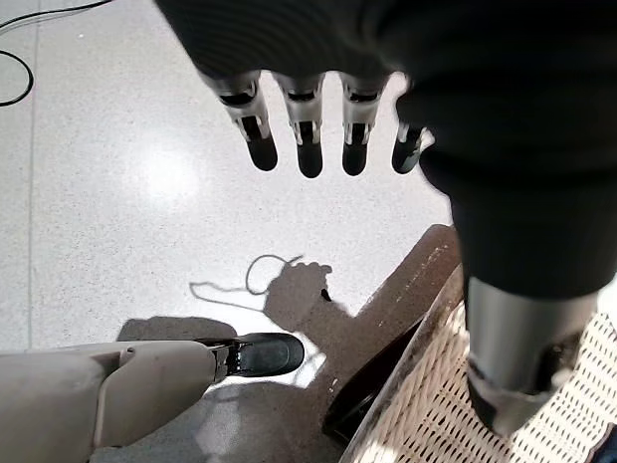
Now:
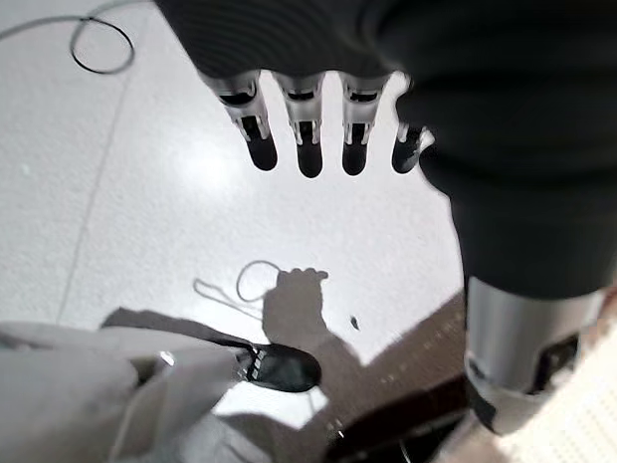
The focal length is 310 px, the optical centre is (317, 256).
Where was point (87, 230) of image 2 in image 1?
[33, 269]
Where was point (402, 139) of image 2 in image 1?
on the gripper
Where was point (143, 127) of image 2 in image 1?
[62, 151]
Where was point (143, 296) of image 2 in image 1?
[109, 319]
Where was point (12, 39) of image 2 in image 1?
out of view
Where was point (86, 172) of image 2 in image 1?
[15, 211]
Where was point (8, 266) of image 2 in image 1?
out of view
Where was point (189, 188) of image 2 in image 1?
[127, 201]
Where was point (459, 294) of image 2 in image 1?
[418, 240]
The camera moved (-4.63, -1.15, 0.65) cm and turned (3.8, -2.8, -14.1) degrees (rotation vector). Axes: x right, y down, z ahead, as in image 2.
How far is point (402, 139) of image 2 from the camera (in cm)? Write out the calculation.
Same point in image 1: it moves with the camera, so can't triangulate
Depth by eye ≈ 15.3 cm
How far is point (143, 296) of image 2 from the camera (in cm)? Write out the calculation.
Same point in image 1: (109, 319)
Lens distortion: small
Corrected for the turn = (109, 319) rotated by (-3.8, 2.8, 14.1) degrees = (117, 288)
Shift in x = 117 − 143 = -26 px
Pixels from centre = 117 − 317 = -200 px
Depth = (focal length × move right − pixels from centre × move ahead) ÷ shift = (310 × (-4.63) − (-200) × 0.65) ÷ (-26) = (-1435.3 − (-130)) ÷ (-26) = -1305.3 ÷ (-26) = 50.2 cm
